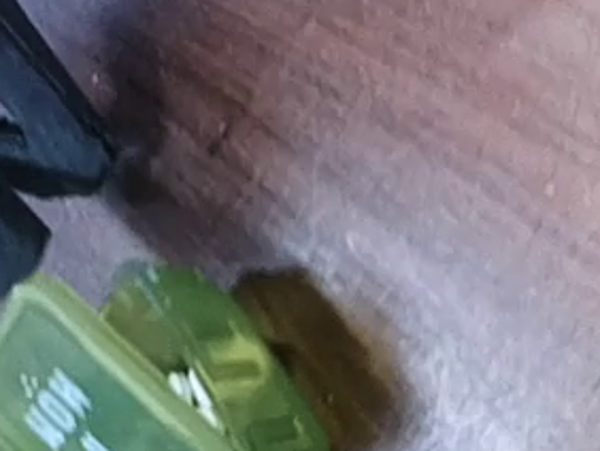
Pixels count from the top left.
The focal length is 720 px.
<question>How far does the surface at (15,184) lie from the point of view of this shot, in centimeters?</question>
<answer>13.6 centimeters</answer>
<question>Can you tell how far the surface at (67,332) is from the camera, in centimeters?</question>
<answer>9.2 centimeters</answer>
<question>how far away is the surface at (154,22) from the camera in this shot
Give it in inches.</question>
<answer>5.4 inches</answer>
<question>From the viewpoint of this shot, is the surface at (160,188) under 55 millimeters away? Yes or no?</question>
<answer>no</answer>
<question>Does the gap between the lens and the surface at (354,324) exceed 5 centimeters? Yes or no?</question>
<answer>yes</answer>
